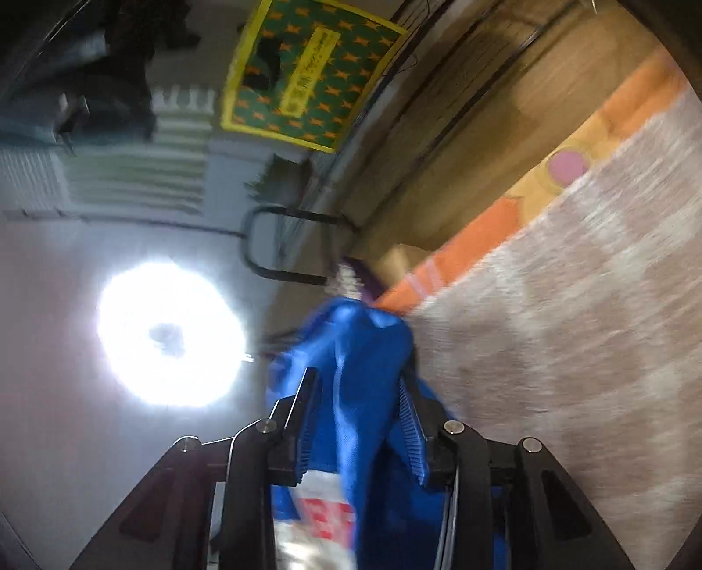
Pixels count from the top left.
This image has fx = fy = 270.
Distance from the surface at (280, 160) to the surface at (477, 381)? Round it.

About 75 centimetres.

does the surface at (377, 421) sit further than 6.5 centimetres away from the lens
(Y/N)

Y

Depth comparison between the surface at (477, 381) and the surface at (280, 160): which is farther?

The surface at (280, 160) lies farther out.

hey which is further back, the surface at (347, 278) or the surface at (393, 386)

I'd go with the surface at (347, 278).

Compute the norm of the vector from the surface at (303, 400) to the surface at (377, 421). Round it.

Around 3 centimetres, point to point.

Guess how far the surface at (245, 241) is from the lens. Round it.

Looks like 84 centimetres.

